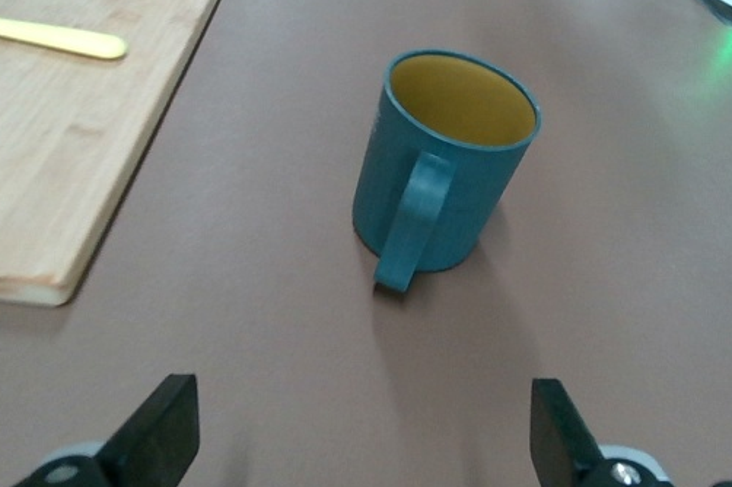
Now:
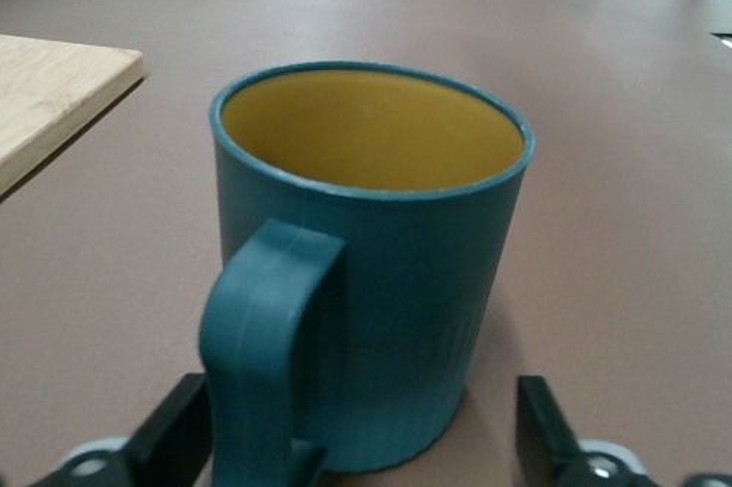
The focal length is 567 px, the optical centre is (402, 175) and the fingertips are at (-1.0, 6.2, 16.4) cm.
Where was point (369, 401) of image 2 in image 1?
[443, 237]
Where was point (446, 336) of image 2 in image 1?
[480, 210]
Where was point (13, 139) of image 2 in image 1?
[173, 50]
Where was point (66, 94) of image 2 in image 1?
[188, 9]
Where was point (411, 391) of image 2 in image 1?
[462, 234]
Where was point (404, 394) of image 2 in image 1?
[459, 235]
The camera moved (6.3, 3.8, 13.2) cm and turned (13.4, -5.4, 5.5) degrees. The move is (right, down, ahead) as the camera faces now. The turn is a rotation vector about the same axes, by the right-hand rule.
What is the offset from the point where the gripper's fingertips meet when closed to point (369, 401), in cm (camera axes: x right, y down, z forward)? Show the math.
In image 1: (443, 237)
Lens distortion: small
Without the rotation = (443, 237) rotated by (-13.4, 5.4, -5.5) degrees = (514, 372)
Shift in x = 514 − 369 = 145 px
Pixels from centre = 514 − 402 = 112 px
Depth = (focal length × move right − pixels from centre × move ahead) ÷ shift = (567 × 6.3 − 112 × 13.2) ÷ 145 = (3572.1 − 1478.4) ÷ 145 = 2093.7 ÷ 145 = 14.4 cm
Right of the camera = (x − centre x) × depth ÷ focal length = (369 − 402) × 14.4 ÷ 567 = -0.8 cm
Down from the camera = (y − centre y) × depth ÷ focal length = (401 − 175) × 14.4 ÷ 567 = 5.7 cm
Offset = (right, down, depth) − fingertips = (-0.8, 5.7, 14.4) − (-1.0, 6.2, 16.4) = (0.2, -0.5, -2.0) cm
Is that point where the fingertips would close? yes
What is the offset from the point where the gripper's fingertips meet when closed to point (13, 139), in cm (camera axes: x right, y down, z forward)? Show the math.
In image 1: (173, 50)
Lens distortion: small
Without the rotation = (173, 50) rotated by (-13.4, 5.4, -5.5) degrees = (233, 205)
Shift in x = 233 − 13 = 220 px
Pixels from centre = 233 − 402 = -169 px
Depth = (focal length × move right − pixels from centre × move ahead) ÷ shift = (567 × 6.3 − (-169) × 13.2) ÷ 220 = (3572.1 − (-2230.8)) ÷ 220 = 5802.9 ÷ 220 = 26.4 cm
Right of the camera ≈ -18.3 cm
Down from the camera ≈ -1.7 cm
Offset = (right, down, depth) − fingertips = (-18.3, -1.7, 26.4) − (-1.0, 6.2, 16.4) = (-17.3, -7.9, 10.0) cm
Is that point where the fingertips would close? no
